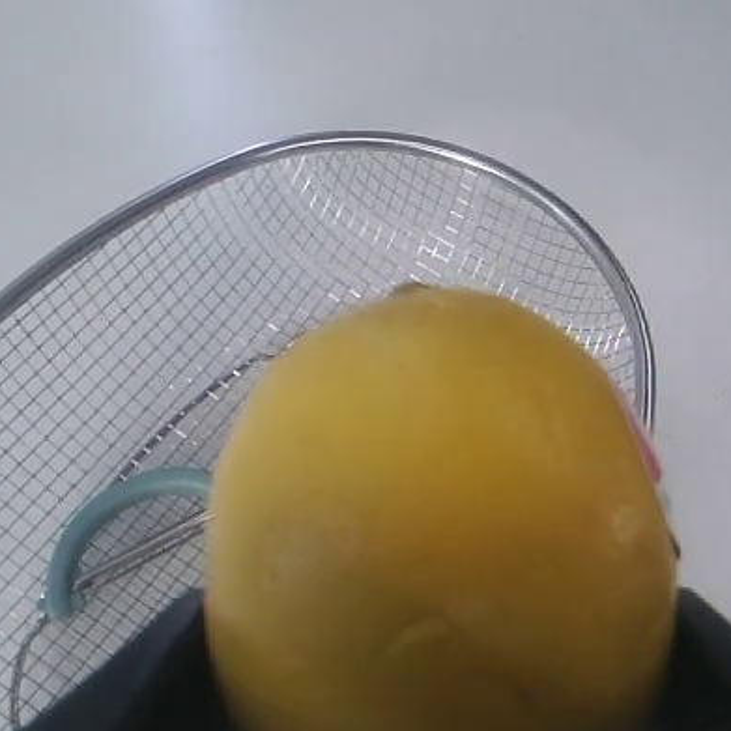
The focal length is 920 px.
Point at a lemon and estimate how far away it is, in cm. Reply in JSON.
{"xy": [445, 563], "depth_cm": 9.0}
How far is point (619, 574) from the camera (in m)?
0.10
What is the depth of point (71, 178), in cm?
40.6
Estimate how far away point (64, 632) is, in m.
0.30
